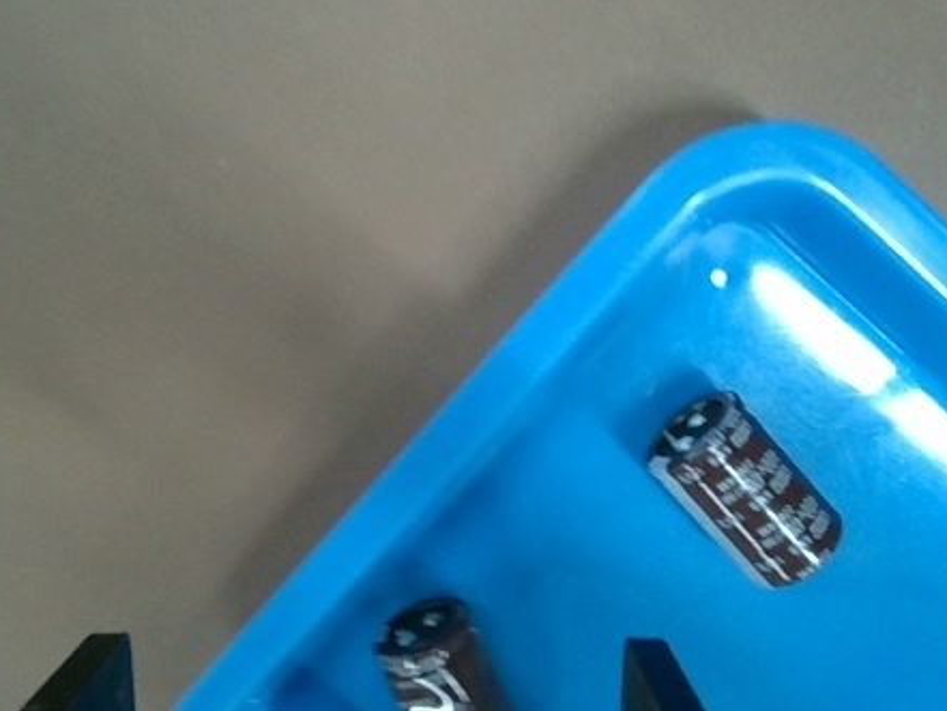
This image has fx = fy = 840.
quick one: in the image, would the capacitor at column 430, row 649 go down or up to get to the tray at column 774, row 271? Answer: Up.
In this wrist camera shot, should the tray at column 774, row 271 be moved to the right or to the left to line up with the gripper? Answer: Left.
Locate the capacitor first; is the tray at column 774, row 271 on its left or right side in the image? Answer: Right.
